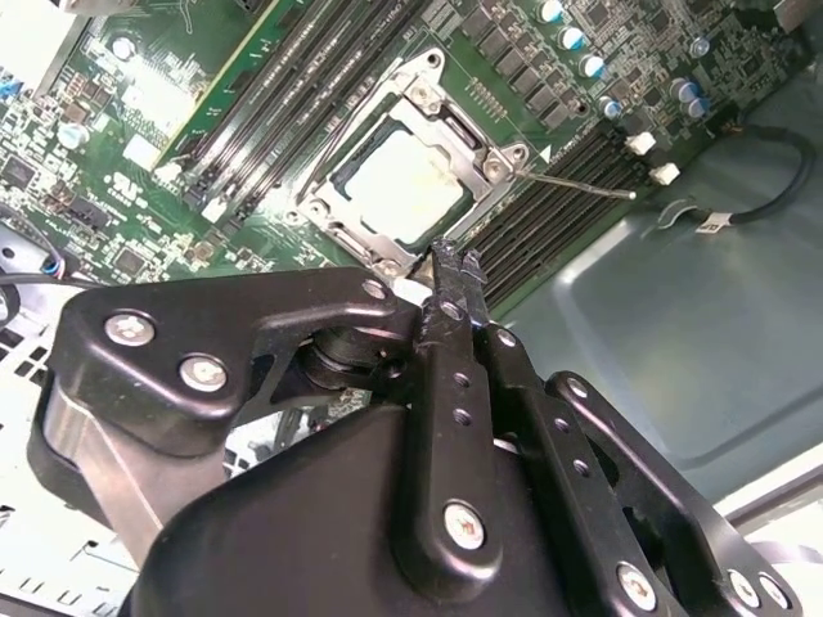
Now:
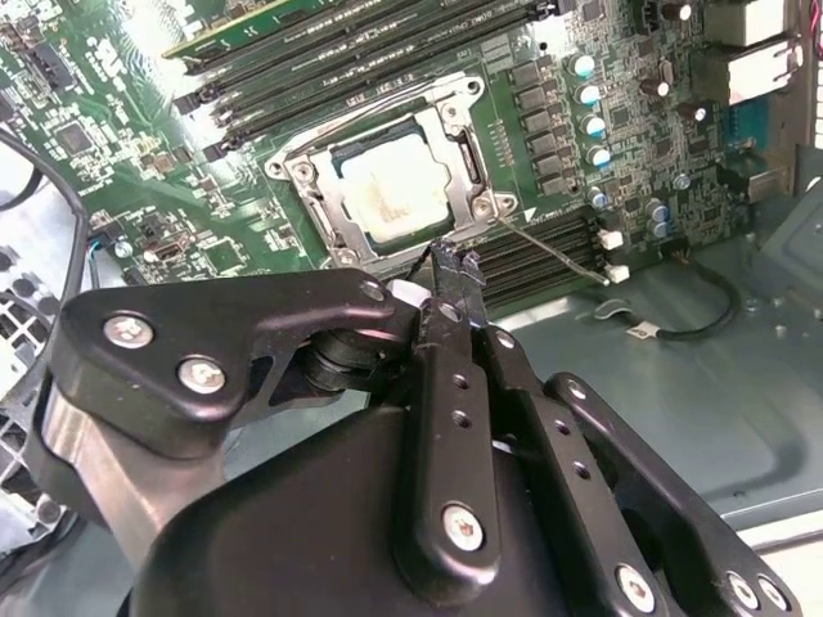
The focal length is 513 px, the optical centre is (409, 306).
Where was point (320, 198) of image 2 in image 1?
[341, 226]
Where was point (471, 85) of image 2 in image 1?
[430, 59]
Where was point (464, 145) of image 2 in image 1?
[449, 118]
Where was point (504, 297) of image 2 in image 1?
[558, 244]
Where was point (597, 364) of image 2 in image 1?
[674, 277]
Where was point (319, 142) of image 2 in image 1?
[317, 175]
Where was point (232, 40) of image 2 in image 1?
[202, 126]
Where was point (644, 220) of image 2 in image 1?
[675, 106]
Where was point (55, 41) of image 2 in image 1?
[83, 192]
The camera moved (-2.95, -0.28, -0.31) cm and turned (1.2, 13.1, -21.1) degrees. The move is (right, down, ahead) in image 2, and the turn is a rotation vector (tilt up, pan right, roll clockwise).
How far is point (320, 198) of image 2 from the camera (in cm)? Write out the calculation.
Same point in image 1: (341, 226)
Lens distortion: small
Corrected for the turn = (341, 226) rotated by (-1.2, -13.1, 21.1) degrees = (253, 191)
Disparity in x = 253 - 320 = -67 px
Pixels from centre = 253 - 409 = -156 px
Depth = (focal length * move right - pixels from centre * move ahead) / disparity = (513 * (-2.95) - (-156) * (-0.31)) / (-67) = (-1513.35 - 48.36) / (-67) = -1561.71 / (-67) = 23.3 cm
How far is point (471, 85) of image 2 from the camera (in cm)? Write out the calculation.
Same point in image 1: (430, 59)
Lens distortion: small
Corrected for the turn = (430, 59) rotated by (-1.2, -13.1, 21.1) degrees = (400, 75)
Disparity in x = 400 - 471 = -71 px
Pixels from centre = 400 - 409 = -9 px
Depth = (focal length * move right - pixels from centre * move ahead) / disparity = (513 * (-2.95) - (-9) * (-0.31)) / (-71) = (-1513.35 - 2.79) / (-71) = -1516.14 / (-71) = 21.4 cm
